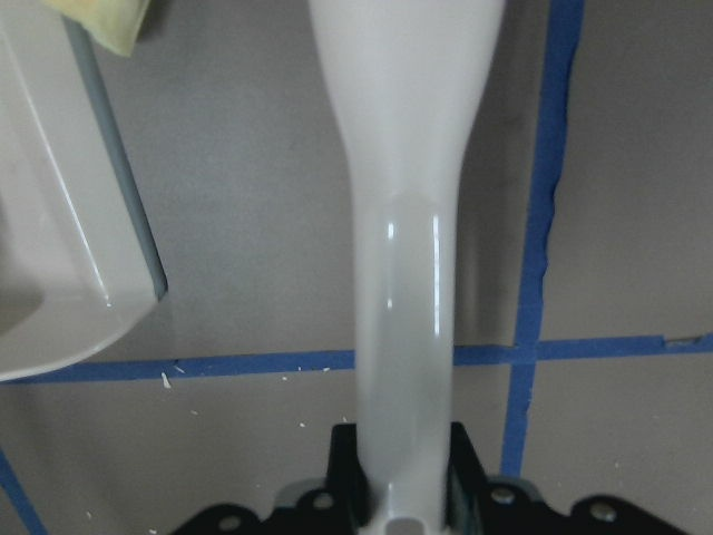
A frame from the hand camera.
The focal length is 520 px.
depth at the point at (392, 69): 103 mm
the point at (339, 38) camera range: 105 mm
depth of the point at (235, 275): 192 mm
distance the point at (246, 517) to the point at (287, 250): 99 mm
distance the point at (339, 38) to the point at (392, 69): 13 mm
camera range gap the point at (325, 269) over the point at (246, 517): 83 mm
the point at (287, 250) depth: 187 mm
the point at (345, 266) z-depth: 190 mm
